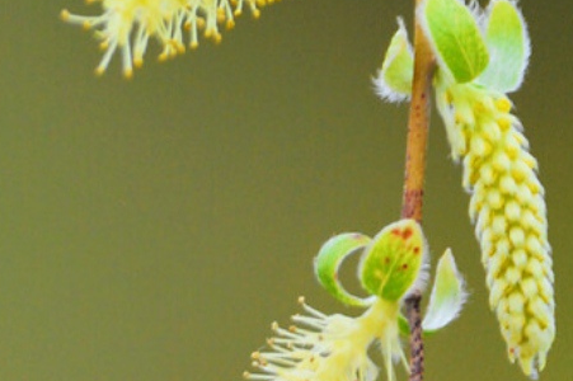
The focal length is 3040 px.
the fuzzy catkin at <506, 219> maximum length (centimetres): 2.2
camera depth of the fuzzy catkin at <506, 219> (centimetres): 22.6
